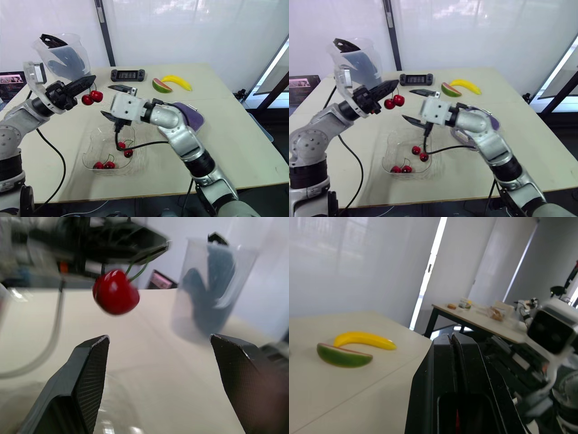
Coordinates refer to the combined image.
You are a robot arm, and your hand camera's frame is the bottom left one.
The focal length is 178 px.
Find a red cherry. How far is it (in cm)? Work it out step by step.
Position in the image: (116, 292)
Endpoints: (102, 275), (128, 311)
Size in pixels = sqrt((128 - 102)^2 + (311 - 275)^2) = 44 px
Physical size: about 3.3 cm
Distance from the camera = focal length * physical size / size in pixels = 178 * 3.3 / 44 = 13.3 cm
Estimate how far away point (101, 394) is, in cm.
8.1
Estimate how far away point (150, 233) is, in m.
0.121
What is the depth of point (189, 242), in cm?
45.8
